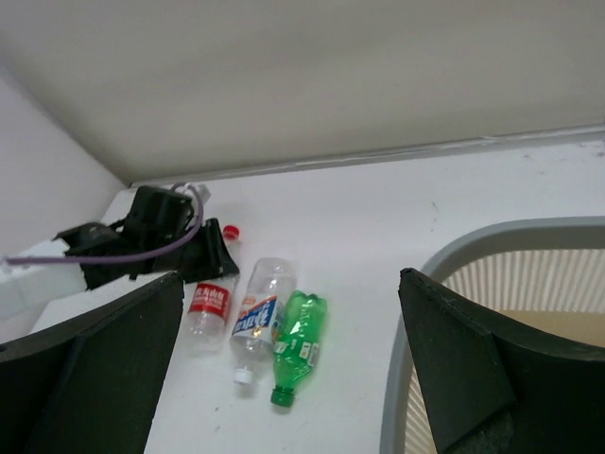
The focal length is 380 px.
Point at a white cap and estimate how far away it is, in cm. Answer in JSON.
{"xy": [244, 375], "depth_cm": 52.5}
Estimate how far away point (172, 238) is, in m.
0.521
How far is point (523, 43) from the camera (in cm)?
55.5
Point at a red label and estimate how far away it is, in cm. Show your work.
Pixel: (211, 298)
Edges: (193, 296), (229, 303)
Size in pixels = √((229 - 193)² + (303 - 296)²) = 37 px
Actual size ≈ 5.8 cm
Depth = focal length · actual size / size in pixels = 380 · 5.8 / 37 = 59.6 cm
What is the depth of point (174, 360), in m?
0.630
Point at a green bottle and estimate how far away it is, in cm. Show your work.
Pixel: (297, 345)
Edges: (282, 406), (310, 294)
Size in pixels = √((310 - 282)² + (406 - 294)²) = 115 px
Actual size ≈ 15.7 cm
Depth = focal length · actual size / size in pixels = 380 · 15.7 / 115 = 51.9 cm
